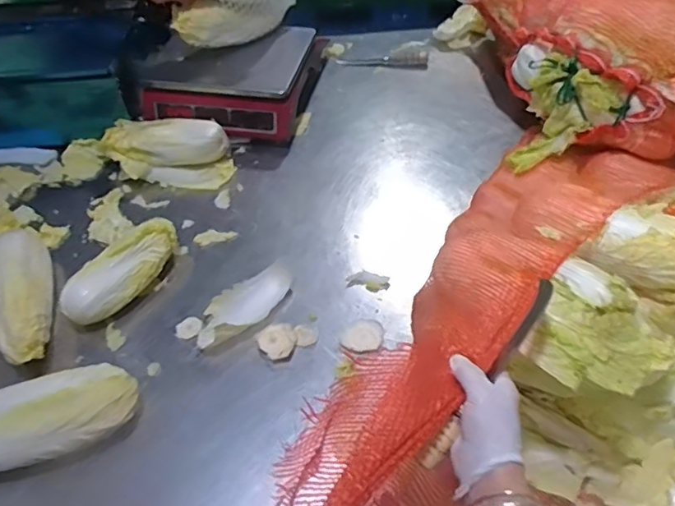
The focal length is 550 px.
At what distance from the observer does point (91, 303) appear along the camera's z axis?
79.6 centimetres

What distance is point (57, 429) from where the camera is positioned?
67.1cm

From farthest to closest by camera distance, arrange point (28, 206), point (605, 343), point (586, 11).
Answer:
point (28, 206)
point (586, 11)
point (605, 343)

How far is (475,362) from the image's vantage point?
1.629ft

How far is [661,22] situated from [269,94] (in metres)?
0.64

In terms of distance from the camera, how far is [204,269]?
0.89 meters

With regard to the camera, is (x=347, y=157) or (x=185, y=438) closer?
(x=185, y=438)

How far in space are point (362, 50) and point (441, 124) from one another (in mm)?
306

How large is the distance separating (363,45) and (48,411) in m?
0.98

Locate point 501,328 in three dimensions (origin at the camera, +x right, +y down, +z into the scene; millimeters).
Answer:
(156, 72, 517)

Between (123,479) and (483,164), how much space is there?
2.471 feet

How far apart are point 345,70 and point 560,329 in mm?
849

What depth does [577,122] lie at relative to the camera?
0.78 m

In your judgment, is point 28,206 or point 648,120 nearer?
point 648,120

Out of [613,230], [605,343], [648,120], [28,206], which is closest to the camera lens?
[605,343]

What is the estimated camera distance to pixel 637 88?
2.285ft

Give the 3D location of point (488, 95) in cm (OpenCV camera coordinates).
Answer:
(31.3, -32.5, 112.2)

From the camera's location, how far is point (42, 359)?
777mm

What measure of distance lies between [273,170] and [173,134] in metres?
0.19

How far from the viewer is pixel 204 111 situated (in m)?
1.03

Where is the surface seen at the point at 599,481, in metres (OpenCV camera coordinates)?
(0.297, 0.259, 0.613)

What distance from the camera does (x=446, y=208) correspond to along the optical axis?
93.3cm
